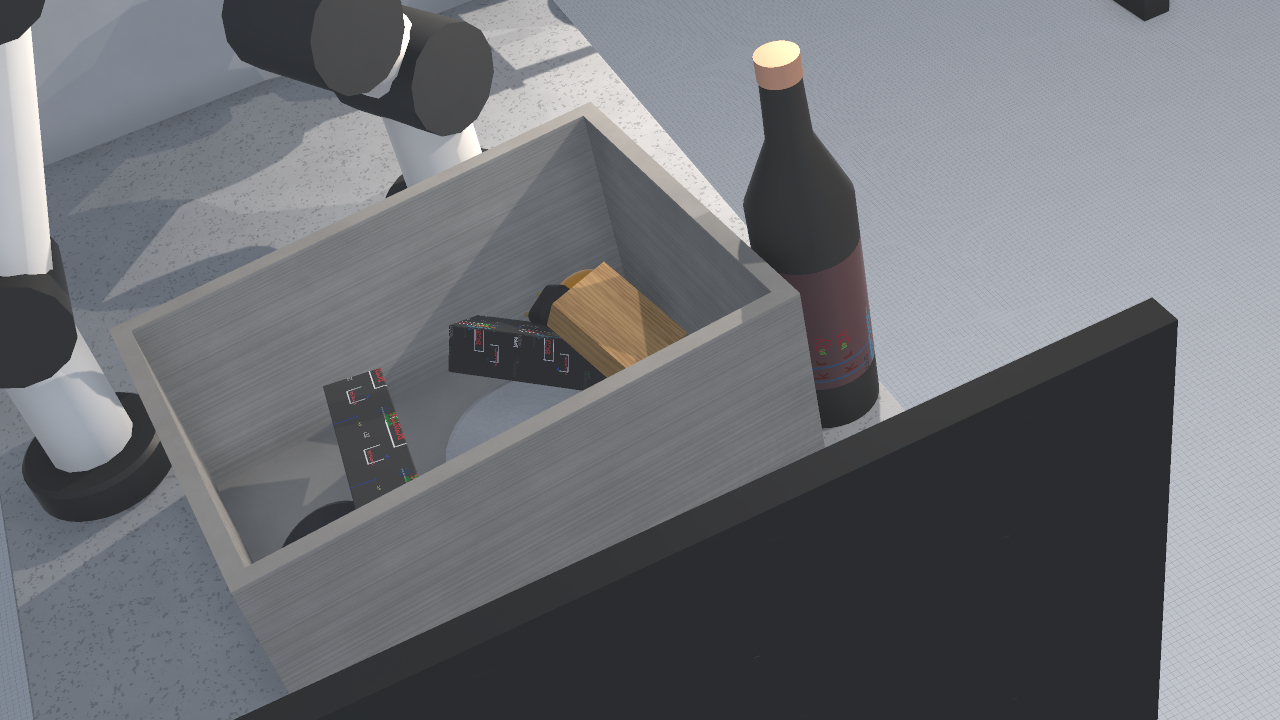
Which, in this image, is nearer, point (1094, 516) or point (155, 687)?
point (1094, 516)

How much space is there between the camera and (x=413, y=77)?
4.190ft

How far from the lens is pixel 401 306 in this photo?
124.1 centimetres

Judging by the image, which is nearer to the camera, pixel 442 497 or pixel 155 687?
pixel 442 497

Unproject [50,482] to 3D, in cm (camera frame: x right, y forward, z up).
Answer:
(-46.1, 124.0, -9.6)

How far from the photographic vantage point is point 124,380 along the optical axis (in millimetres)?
1372

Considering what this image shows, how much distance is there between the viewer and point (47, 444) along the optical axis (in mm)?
1227

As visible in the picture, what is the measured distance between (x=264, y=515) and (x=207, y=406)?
9.4 cm

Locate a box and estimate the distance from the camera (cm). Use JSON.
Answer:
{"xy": [369, 436], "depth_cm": 109.2}

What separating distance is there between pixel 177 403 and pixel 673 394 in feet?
1.33

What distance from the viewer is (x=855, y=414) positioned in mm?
1167

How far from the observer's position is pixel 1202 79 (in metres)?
2.84

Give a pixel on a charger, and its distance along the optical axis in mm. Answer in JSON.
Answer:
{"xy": [545, 303], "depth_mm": 1194}

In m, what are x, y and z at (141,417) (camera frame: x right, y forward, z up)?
(-0.401, 1.276, -0.046)

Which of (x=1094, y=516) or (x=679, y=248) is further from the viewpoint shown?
(x=679, y=248)

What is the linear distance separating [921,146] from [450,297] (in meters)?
1.75

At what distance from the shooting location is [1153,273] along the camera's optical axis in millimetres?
2499

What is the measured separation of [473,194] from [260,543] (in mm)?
309

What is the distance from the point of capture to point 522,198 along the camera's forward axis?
1.24 m
